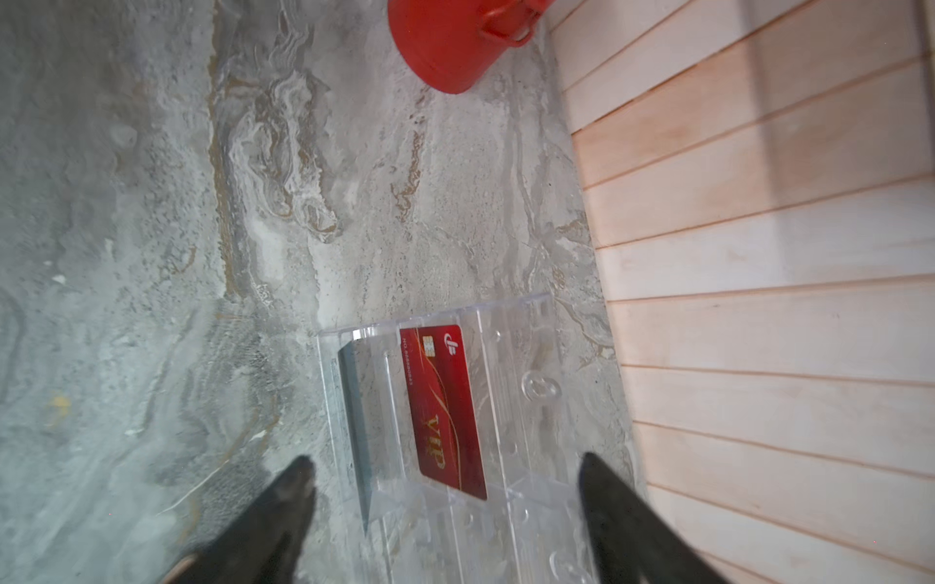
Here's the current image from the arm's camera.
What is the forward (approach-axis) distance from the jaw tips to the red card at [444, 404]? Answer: 2.8 inches
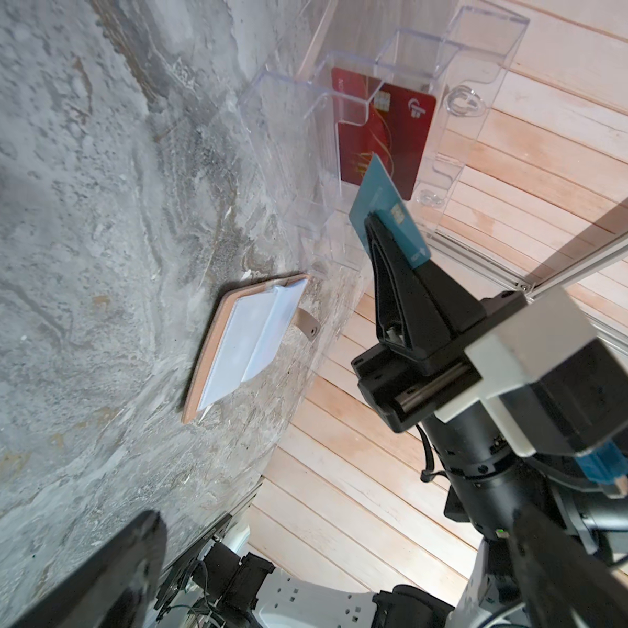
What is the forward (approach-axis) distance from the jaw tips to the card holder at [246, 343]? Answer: 7.3 inches
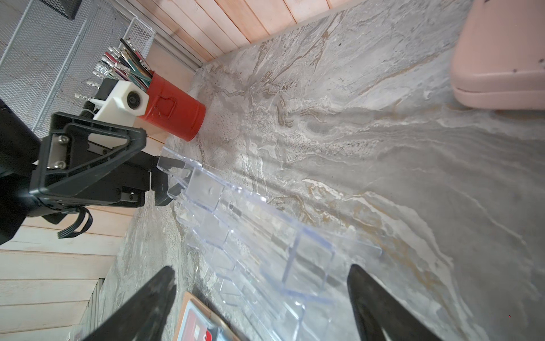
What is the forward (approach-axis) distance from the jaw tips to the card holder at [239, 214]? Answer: 5.0 inches
